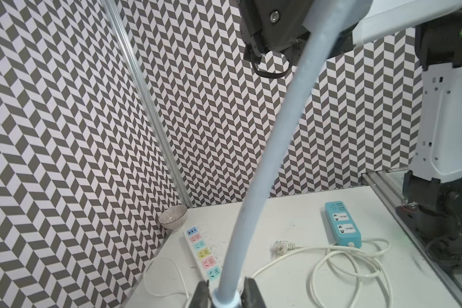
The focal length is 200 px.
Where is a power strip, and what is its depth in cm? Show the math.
Location: (207, 255)
Edges: (195, 260), (218, 249)
Apparent span = √((218 − 195)² + (260 − 249)²) = 25 px
Physical span ≈ 7.0 cm
Depth = focal length × physical span ÷ apparent span = 200 × 7.0 ÷ 25 = 56.0 cm
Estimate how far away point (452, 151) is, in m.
0.353
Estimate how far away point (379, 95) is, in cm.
60.9
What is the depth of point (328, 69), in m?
0.613
